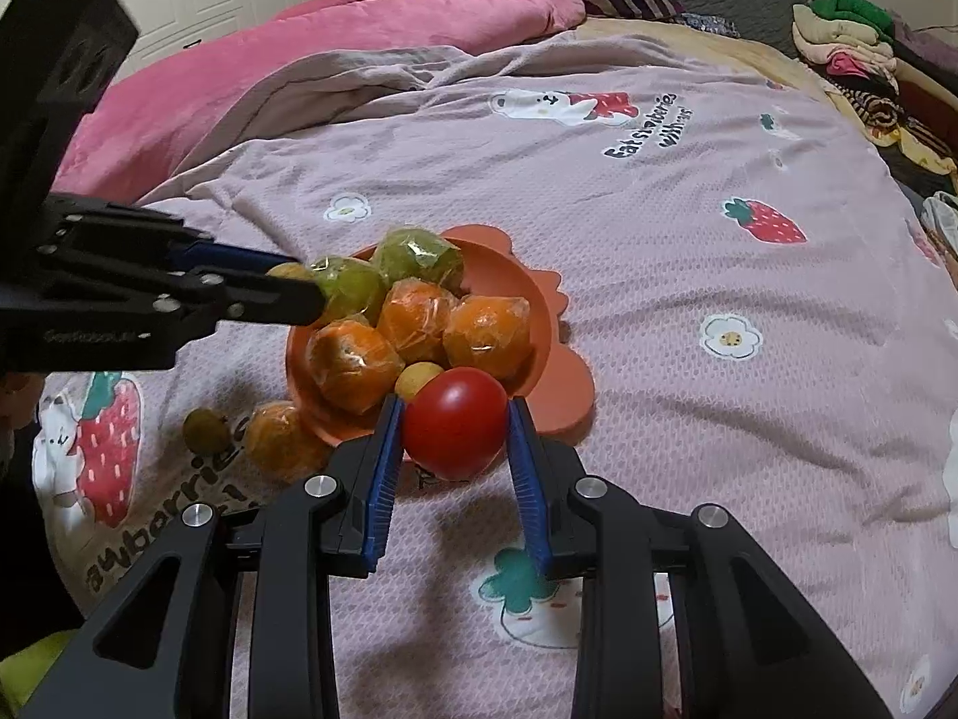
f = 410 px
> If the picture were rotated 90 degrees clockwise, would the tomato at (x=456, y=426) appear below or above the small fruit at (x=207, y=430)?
below
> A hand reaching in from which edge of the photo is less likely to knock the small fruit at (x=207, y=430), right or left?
right
